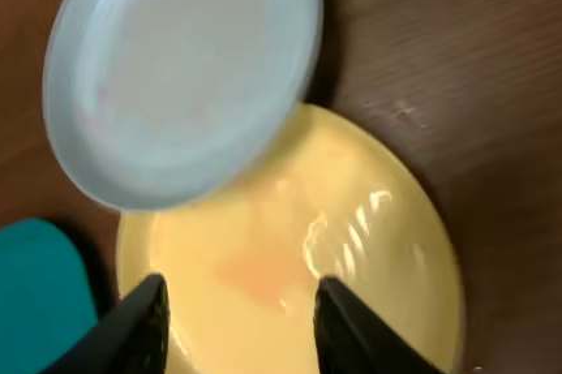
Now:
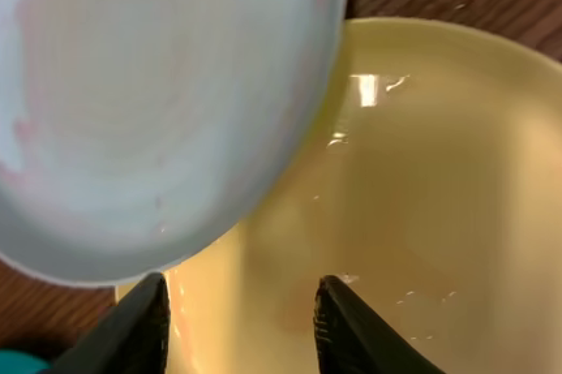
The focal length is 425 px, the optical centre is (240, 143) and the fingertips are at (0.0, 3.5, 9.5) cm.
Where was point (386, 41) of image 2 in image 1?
[331, 125]
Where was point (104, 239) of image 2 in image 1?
[127, 180]
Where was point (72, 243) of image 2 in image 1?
[107, 175]
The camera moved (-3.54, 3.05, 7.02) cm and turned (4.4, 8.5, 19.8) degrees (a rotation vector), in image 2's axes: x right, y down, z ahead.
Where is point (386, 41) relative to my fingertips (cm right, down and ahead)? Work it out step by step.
In image 1: (331, 125)
Lens distortion: small
Without the rotation = (331, 125) rotated by (-4.4, -8.5, -19.8) degrees = (262, 139)
Disparity in x = 262 - 386 = -124 px
Pixels from centre = 262 - 240 = 22 px
Depth = (focal length × move right - pixels from centre × move ahead) / disparity = (425 × (-3.54) - 22 × 7.02) / (-124) = (-1504.5 - 154.44) / (-124) = -1658.94 / (-124) = 13.4 cm
Right of the camera = (x - centre x) × depth / focal length = (386 - 240) × 13.4 / 425 = 4.6 cm
Down from the camera = (y - centre y) × depth / focal length = (41 - 143) × 13.4 / 425 = -3.2 cm
Offset = (right, down, depth) - fingertips = (4.6, -3.2, 13.4) - (0.0, 3.5, 9.5) = (4.6, -6.7, 3.9) cm
Would the fingertips close on that exact spot? no
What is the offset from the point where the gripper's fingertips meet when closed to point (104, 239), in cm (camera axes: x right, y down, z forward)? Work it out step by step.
In image 1: (127, 180)
Lens distortion: small
Without the rotation = (127, 180) rotated by (-4.4, -8.5, -19.8) degrees = (82, 265)
Disparity in y = 265 - 239 = 26 px
Pixels from centre = 265 - 143 = 122 px
Depth = (focal length × move down - pixels from centre × move ahead) / disparity = (425 × 3.05 - 122 × 7.02) / 26 = (1296.25 - 856.44) / 26 = 439.81 / 26 = 16.9 cm
Right of the camera = (x - centre x) × depth / focal length = (104 - 240) × 16.9 / 425 = -5.4 cm
Down from the camera = (y - centre y) × depth / focal length = (239 - 143) × 16.9 / 425 = 3.8 cm
Offset = (right, down, depth) - fingertips = (-5.4, 3.8, 16.9) - (0.0, 3.5, 9.5) = (-5.4, 0.3, 7.4) cm
Would the fingertips close on that exact spot? no
